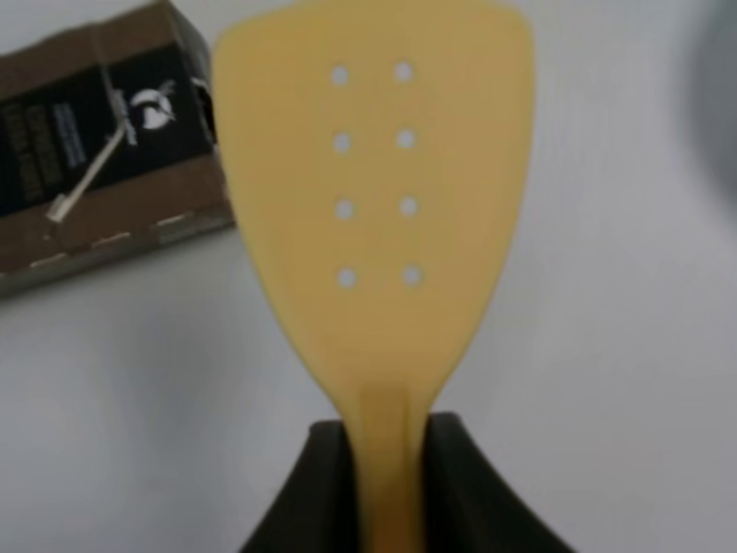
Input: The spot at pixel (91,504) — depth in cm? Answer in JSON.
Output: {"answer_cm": 28.5}
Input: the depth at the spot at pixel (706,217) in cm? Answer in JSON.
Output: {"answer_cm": 24.9}
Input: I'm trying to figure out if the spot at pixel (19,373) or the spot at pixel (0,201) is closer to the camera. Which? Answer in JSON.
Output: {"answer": "spot at pixel (0,201)"}
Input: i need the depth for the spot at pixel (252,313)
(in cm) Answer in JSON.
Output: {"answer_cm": 27.7}
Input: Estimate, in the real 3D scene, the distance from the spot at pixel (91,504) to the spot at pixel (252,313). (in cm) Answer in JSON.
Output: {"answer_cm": 10.2}
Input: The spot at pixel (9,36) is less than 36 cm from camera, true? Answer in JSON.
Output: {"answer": true}
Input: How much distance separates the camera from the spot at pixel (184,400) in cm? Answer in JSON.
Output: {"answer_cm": 28.1}
